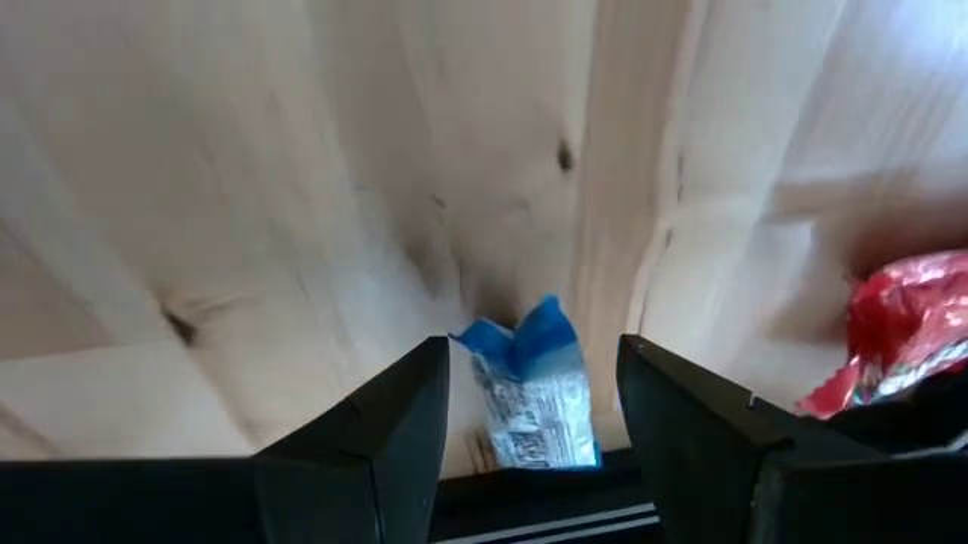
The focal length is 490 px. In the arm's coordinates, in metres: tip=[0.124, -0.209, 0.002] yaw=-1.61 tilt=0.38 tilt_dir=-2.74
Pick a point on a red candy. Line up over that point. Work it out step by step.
Red candy: pixel (905, 327)
Going straight down, the gripper lands at: (538, 346)
Gap right in the picture: about 0.098 m
Gap up in the picture: about -0.008 m (measured in the arm's xy plane; from this camera angle, the point appears above the landing spot)
Picture right, in the arm's axes = (cos(yaw), sin(yaw)) = (cos(-1.61), sin(-1.61)) = (-0.039, -0.999)
Picture up, in the arm's axes = (-sin(yaw), cos(yaw)) = (0.999, -0.039)
Move = gap right * picture right + gap up * picture up = 0.098 * (-0.039, -0.999) + (-0.008) * (0.999, -0.039) = (-0.012, -0.098) m
New position = tip + move = (0.124, -0.209) + (-0.012, -0.098) = (0.112, -0.307) m
Length of the move = sqrt((-0.012)^2 + (-0.098)^2) = 0.099 m
Lined up to begin with (within 0.02 m)? 0.099 >= 0.02, so no
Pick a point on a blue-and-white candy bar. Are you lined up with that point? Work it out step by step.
Blue-and-white candy bar: pixel (527, 389)
Going straight down, the gripper lands at: (538, 346)
Gap right in the picture: about -0.003 m
Gap up in the picture: about -0.011 m
Picture right, in the arm's axes = (cos(yaw), sin(yaw)) = (cos(-1.61), sin(-1.61)) = (-0.039, -0.999)
Picture up, in the arm's axes = (-sin(yaw), cos(yaw)) = (0.999, -0.039)
Move = gap right * picture right + gap up * picture up = -0.003 * (-0.039, -0.999) + (-0.011) * (0.999, -0.039) = (-0.011, 0.003) m
New position = tip + move = (0.124, -0.209) + (-0.011, 0.003) = (0.113, -0.206) m
Length of the move = sqrt((-0.011)^2 + 0.003^2) = 0.011 m
Lined up (within 0.02 m)? 0.011 < 0.02, so yes
